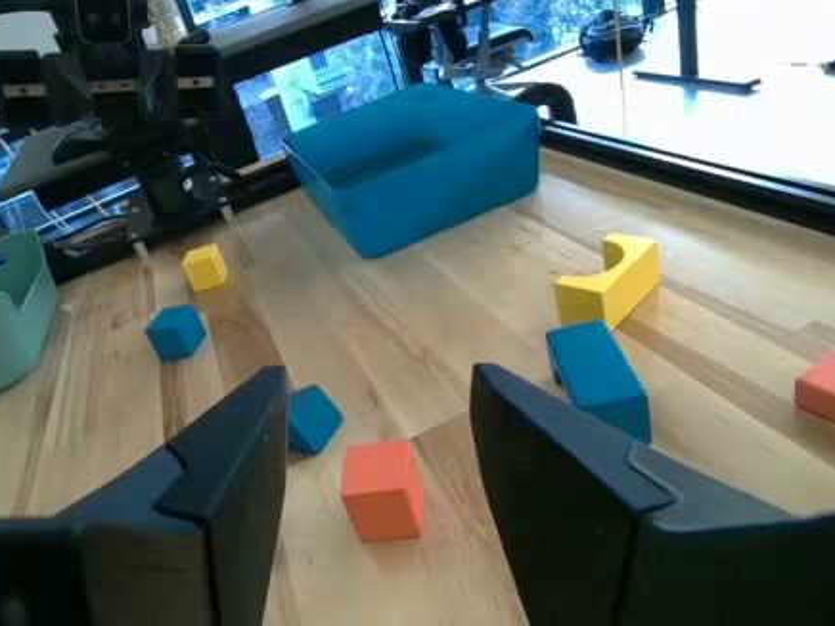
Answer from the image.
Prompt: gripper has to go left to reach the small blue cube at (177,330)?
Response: Yes.

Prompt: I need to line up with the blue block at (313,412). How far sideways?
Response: 1.9 centimetres left.

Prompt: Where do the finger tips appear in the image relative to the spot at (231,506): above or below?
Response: Above.

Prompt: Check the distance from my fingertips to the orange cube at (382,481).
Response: ~17.0 centimetres.

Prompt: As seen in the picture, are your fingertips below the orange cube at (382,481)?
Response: No.

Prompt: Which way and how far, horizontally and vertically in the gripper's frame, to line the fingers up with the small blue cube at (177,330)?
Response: 12.2 centimetres left; 13.7 centimetres down.

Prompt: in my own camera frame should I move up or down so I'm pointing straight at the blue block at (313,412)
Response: Down.

